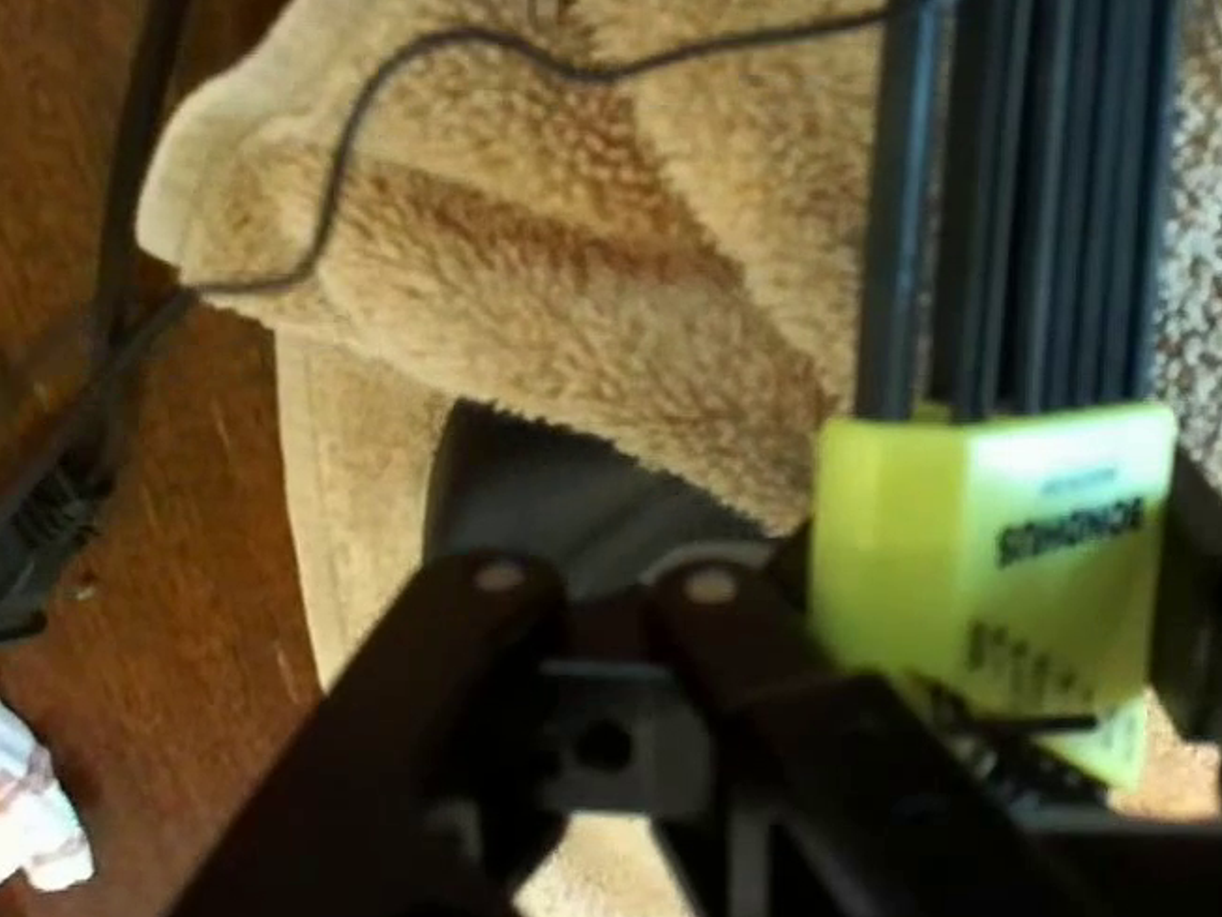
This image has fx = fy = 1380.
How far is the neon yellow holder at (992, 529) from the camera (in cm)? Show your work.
True size ≈ 3.0 cm
Opposite edges: (992, 420), (992, 719)
Size in the image = 719 - 420 = 299 px
Distance = focal length * true size / size in the image = 1380 * 3.0 / 299 = 13.8 cm
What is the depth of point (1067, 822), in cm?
9.7
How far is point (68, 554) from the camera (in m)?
0.269
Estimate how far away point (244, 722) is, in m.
0.312
